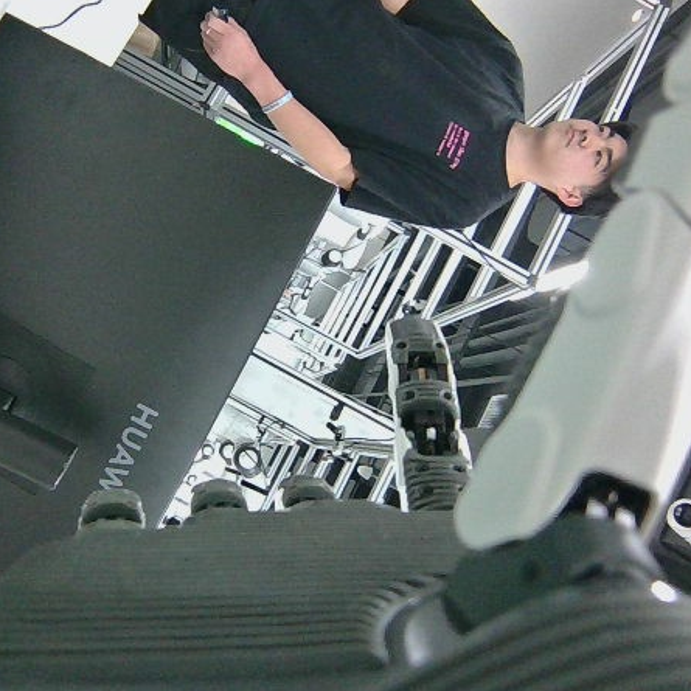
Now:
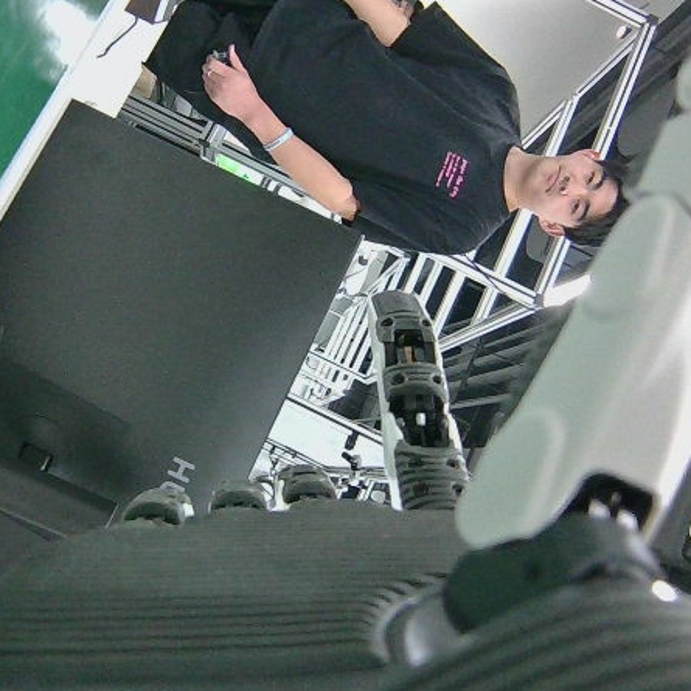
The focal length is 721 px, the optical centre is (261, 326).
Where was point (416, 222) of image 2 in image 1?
[416, 194]
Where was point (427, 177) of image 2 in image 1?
[428, 147]
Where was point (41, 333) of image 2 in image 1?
[9, 273]
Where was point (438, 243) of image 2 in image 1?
[437, 216]
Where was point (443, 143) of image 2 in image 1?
[446, 114]
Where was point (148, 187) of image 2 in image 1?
[122, 129]
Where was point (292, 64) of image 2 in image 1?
[294, 25]
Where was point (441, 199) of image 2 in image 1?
[441, 171]
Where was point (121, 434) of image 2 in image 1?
[87, 378]
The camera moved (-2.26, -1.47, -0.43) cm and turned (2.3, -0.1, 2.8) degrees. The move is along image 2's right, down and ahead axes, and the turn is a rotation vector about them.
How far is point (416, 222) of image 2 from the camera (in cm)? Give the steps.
In image 1: (416, 194)
Lens distortion: small
With the camera's turn undone = (416, 194) rotated by (-2.3, 0.1, -2.8) degrees = (410, 216)
Disparity in x = 410 − 416 = -6 px, too small to triangulate
Estimated depth ≈ 163.4 cm
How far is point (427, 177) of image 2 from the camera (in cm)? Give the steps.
In image 1: (428, 147)
Lens distortion: small
With the camera's turn undone = (428, 147) rotated by (-2.3, 0.1, -2.8) degrees = (420, 169)
Disparity in y = 169 − 177 = -8 px, too small to triangulate
Estimated depth ≈ 158.8 cm
